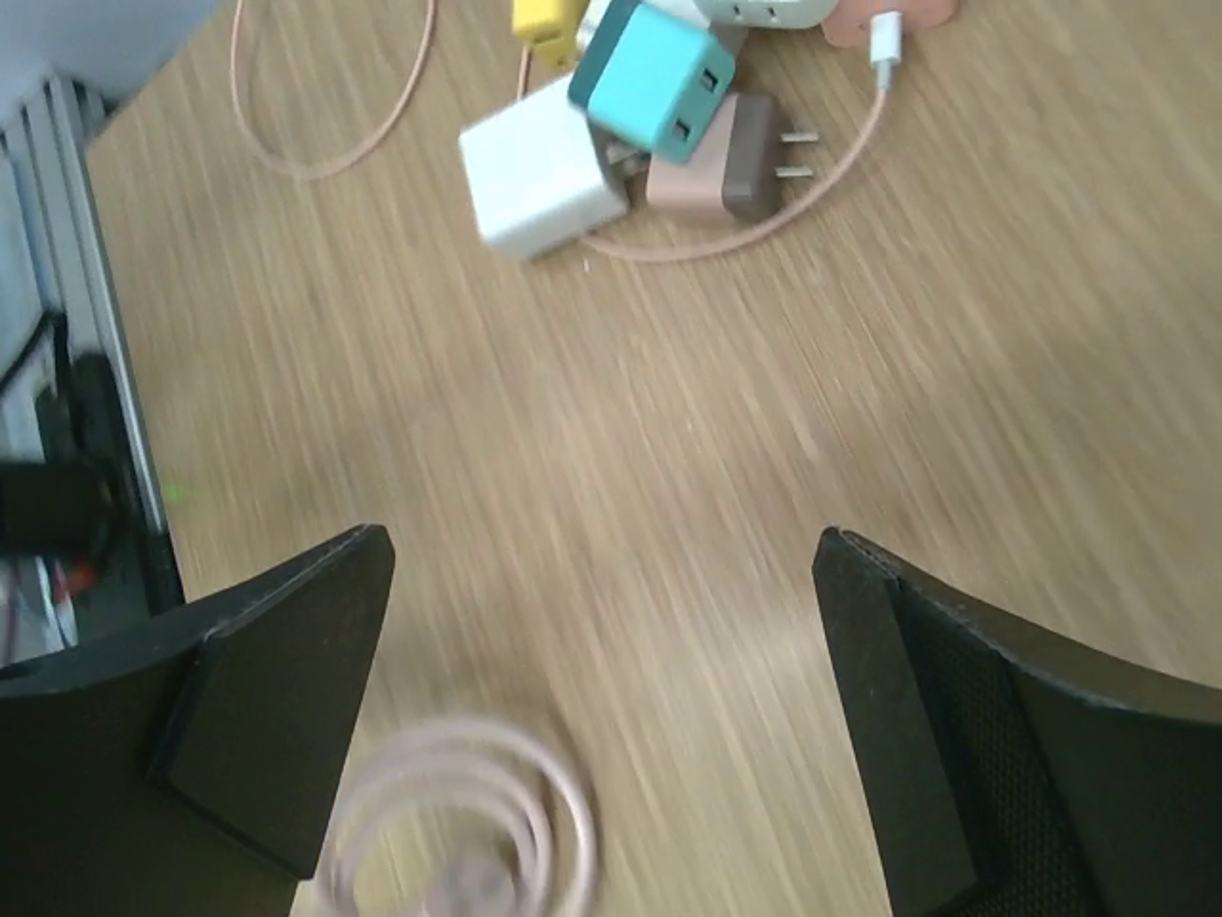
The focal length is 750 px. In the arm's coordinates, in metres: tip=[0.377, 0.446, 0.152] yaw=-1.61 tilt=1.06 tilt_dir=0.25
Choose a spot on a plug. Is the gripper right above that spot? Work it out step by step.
Plug: pixel (652, 77)
Going straight down, the gripper lands at: (768, 547)
Offset right in the image ≈ -0.020 m
Offset up in the image ≈ 0.149 m
Image right, in the arm's axes = (cos(yaw), sin(yaw)) = (cos(-1.61), sin(-1.61)) = (-0.039, -0.999)
Image up, in the arm's axes = (-sin(yaw), cos(yaw)) = (0.999, -0.039)
Move = offset right × image right + offset up × image up = -0.020 × (-0.039, -0.999) + 0.149 × (0.999, -0.039) = (0.150, 0.014) m
Goal = tip + move = (0.377, 0.446) + (0.150, 0.014) = (0.527, 0.460) m
Length of the move = √(0.150² + 0.014²) = 0.151 m
Lined up (within 0.02 m)? 0.151 ≥ 0.02, so no
